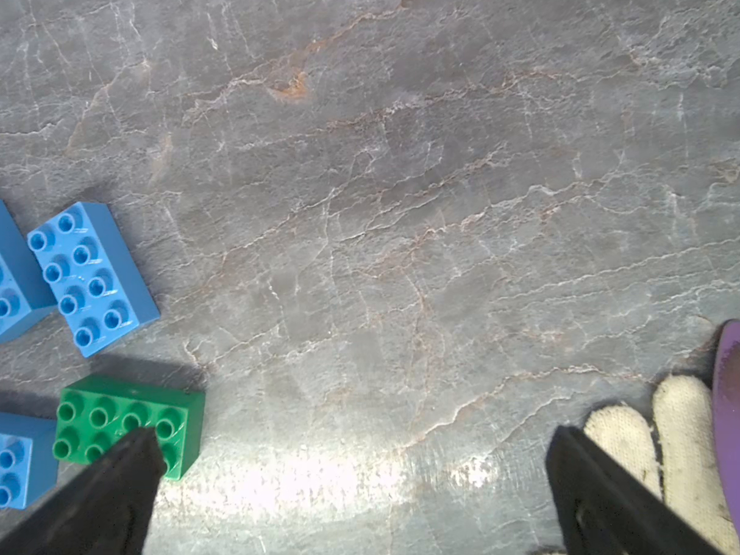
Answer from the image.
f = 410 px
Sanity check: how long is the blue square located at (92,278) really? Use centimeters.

6.3 cm

